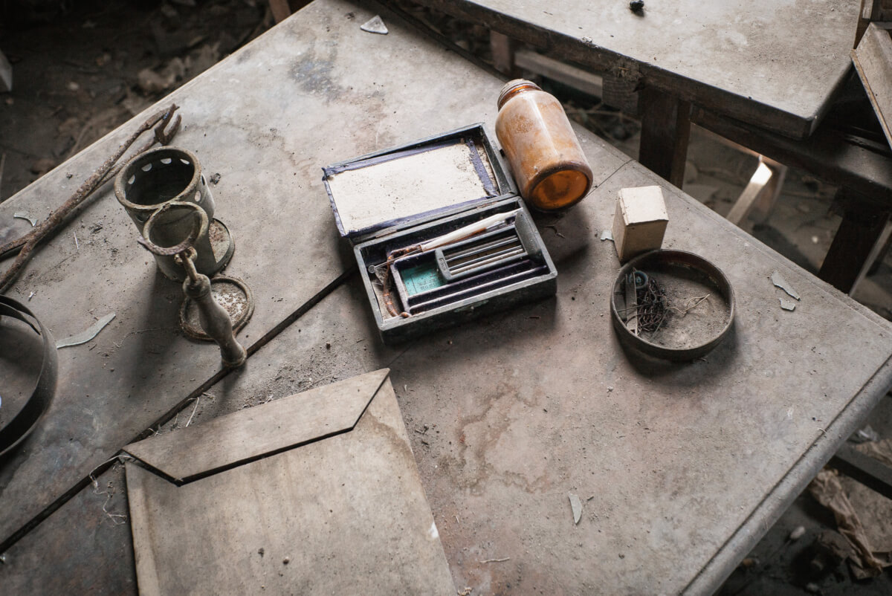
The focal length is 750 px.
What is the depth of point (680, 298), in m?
0.687
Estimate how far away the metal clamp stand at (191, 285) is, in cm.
64.1
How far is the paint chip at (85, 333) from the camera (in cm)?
73.3
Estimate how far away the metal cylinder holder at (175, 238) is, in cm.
69.7
